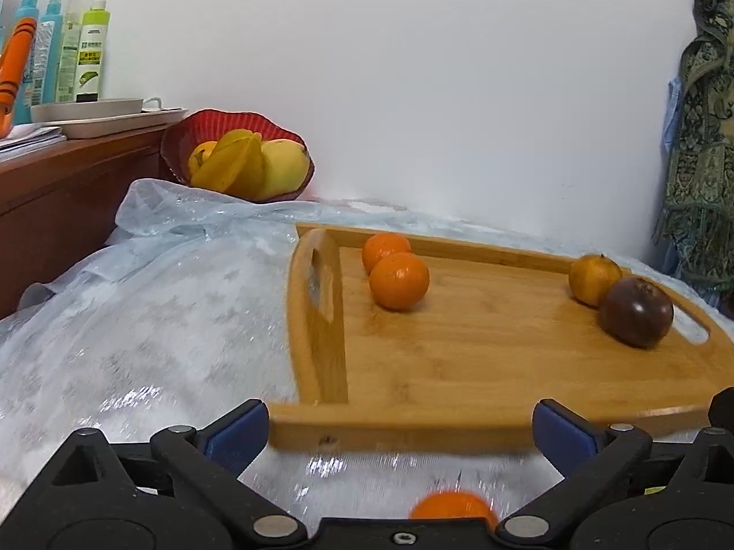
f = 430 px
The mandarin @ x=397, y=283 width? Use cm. ~4.2 cm
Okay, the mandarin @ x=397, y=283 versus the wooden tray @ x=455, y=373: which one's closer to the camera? The wooden tray
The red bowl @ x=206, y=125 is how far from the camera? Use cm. ~54.7 cm
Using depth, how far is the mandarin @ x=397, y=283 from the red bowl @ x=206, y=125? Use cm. ~45.8 cm
